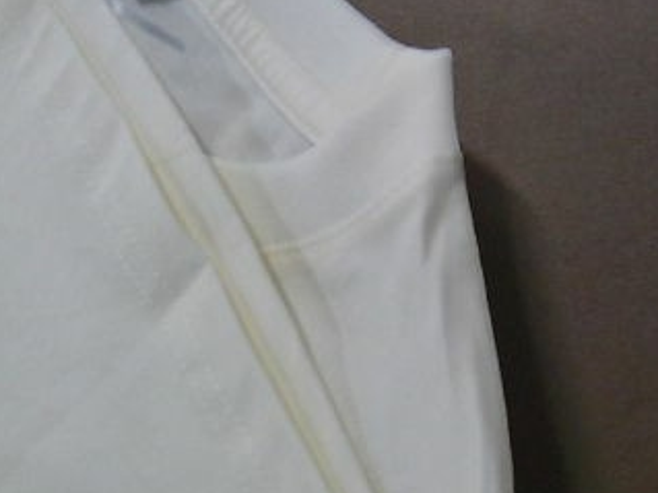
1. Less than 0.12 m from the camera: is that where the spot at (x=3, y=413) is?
No.
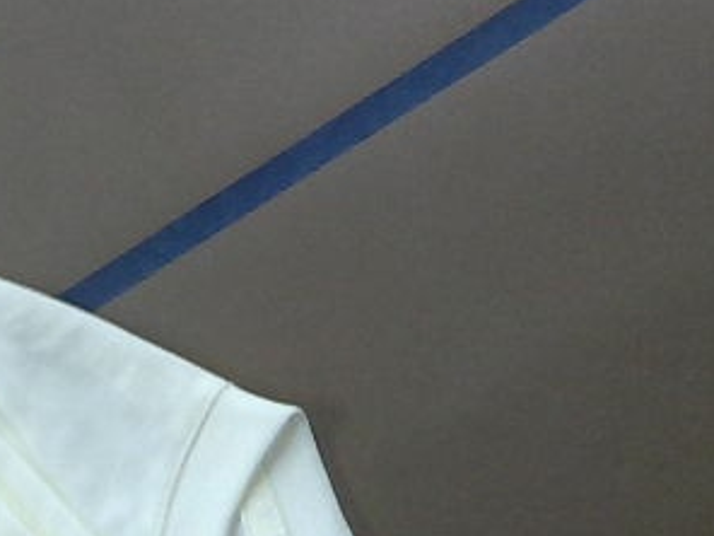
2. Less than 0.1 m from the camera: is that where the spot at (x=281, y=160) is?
No.
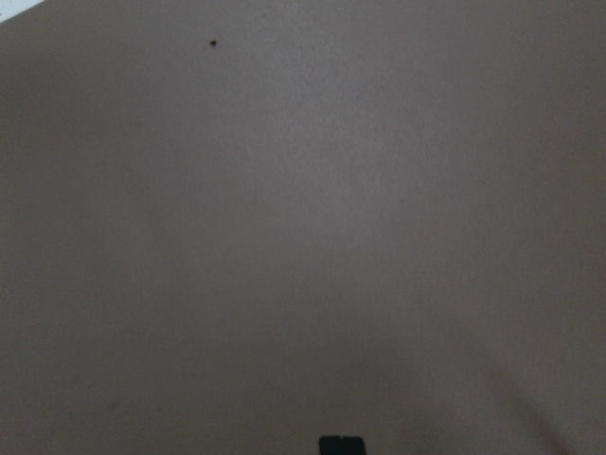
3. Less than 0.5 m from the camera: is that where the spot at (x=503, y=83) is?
Yes.
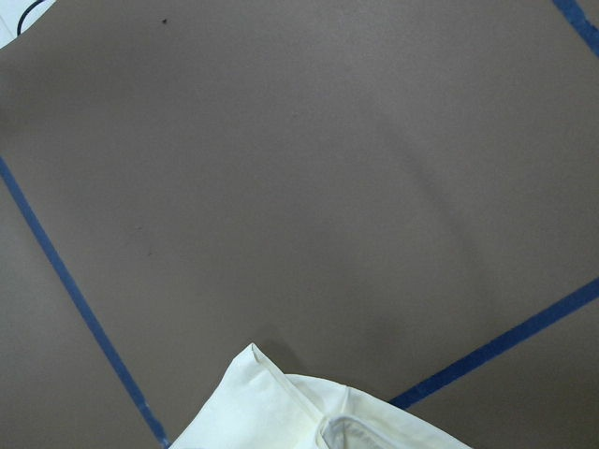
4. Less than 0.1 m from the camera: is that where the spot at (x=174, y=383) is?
No.
